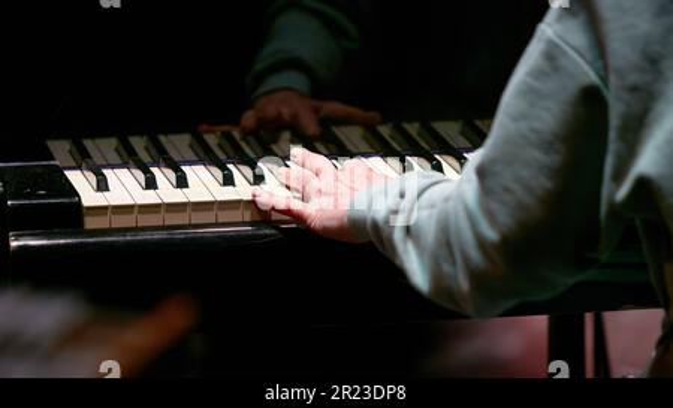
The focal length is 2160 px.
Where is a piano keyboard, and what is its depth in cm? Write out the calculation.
Pixel: (235, 169)
Edges: (74, 184), (480, 139)
Apparent size = sqrt((480 - 74)^2 + (184 - 139)^2) = 408 px
Physical size ≈ 37.0 cm
Depth = focal length * physical size / apparent size = 2160 * 37.0 / 408 = 195.9 cm
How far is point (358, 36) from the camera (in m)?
2.00
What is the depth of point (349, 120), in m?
2.02
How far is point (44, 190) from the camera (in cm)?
186.7
